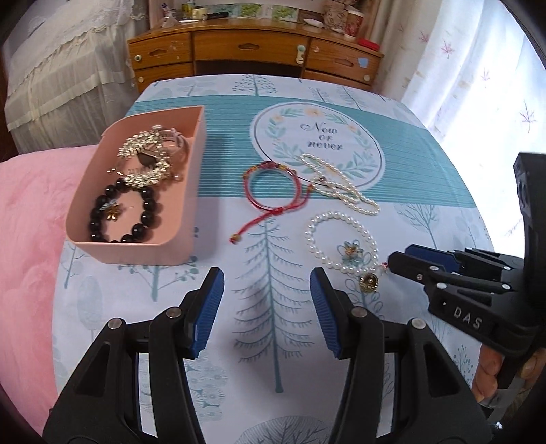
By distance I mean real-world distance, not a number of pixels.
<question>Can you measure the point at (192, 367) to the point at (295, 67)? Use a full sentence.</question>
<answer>The vector from the point at (192, 367) to the point at (295, 67) has a length of 102.4 cm.</answer>
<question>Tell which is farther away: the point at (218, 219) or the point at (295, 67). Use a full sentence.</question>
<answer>In terms of distance to the camera, between the point at (218, 219) and the point at (295, 67) the larger belongs to the point at (295, 67).</answer>
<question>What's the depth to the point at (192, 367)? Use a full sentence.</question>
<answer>Relative to the camera, the point at (192, 367) sits at a depth of 12.6 cm.</answer>
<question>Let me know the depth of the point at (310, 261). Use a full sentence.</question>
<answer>Looking through the camera, the point at (310, 261) is about 18.5 cm away.</answer>
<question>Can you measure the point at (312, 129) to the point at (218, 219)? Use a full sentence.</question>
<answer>The real-world distance between the point at (312, 129) and the point at (218, 219) is approximately 20.1 cm.</answer>
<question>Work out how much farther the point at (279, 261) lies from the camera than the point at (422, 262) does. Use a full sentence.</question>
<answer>The point at (279, 261) is more remote from the camera than the point at (422, 262) by 5.2 cm.</answer>
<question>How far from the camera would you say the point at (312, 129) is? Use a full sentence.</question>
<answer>From where the picture was taken, the point at (312, 129) is about 29.4 cm away.</answer>
